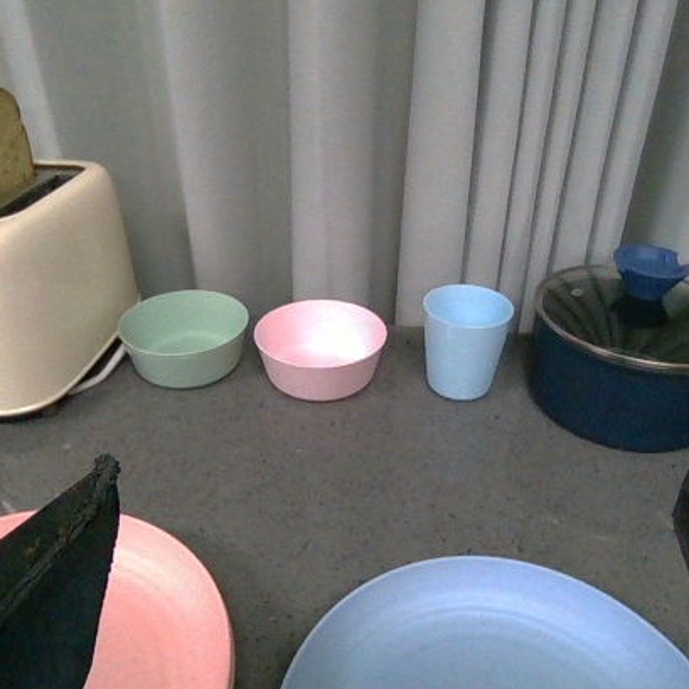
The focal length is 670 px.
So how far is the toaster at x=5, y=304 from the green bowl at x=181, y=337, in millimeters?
187 millimeters
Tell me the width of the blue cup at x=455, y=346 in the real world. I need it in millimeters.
65 millimeters
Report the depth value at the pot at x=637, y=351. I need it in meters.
0.49 meters
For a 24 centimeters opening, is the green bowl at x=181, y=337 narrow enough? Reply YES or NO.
YES
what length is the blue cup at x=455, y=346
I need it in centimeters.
10 centimeters
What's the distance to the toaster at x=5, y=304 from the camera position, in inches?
19 inches
